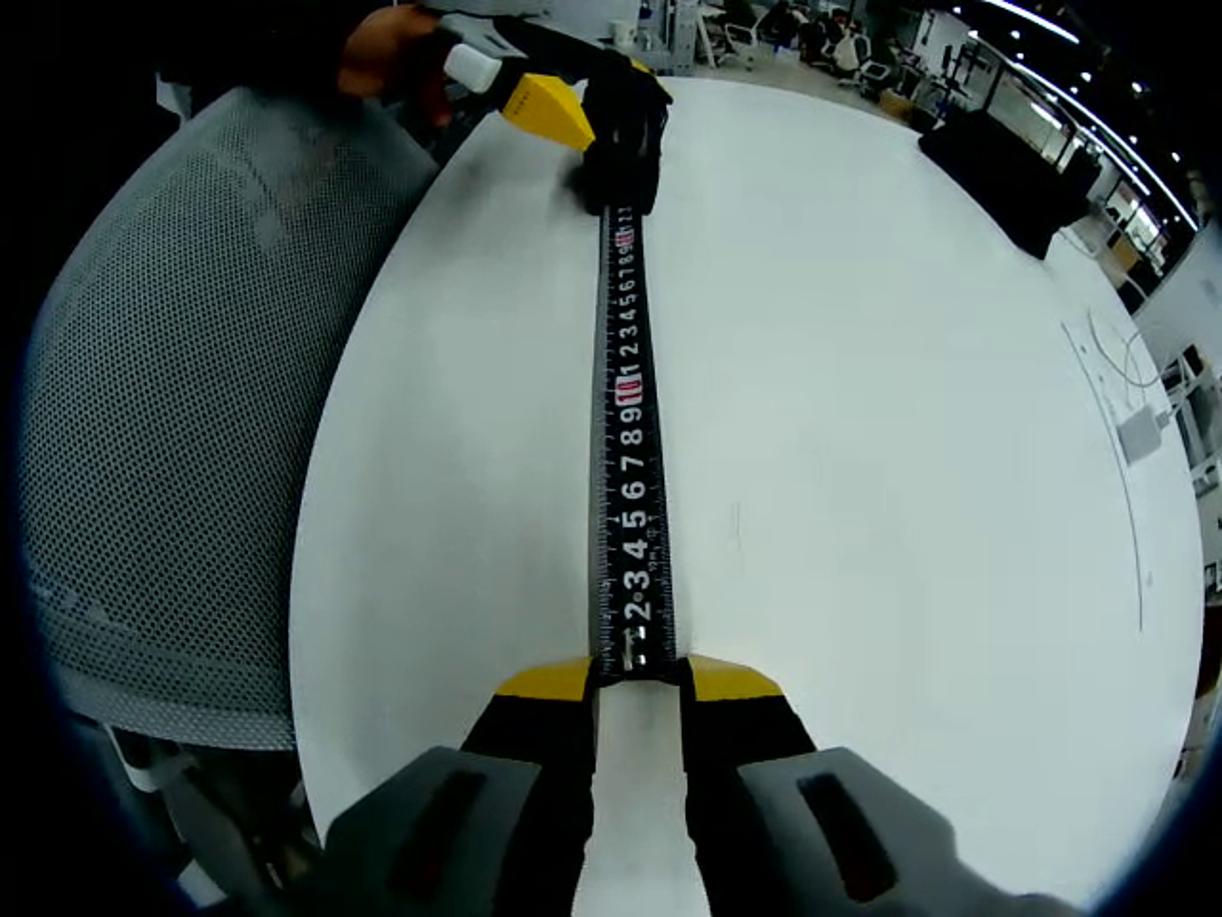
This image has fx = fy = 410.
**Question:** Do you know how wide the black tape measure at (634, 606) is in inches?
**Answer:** 1 inch.

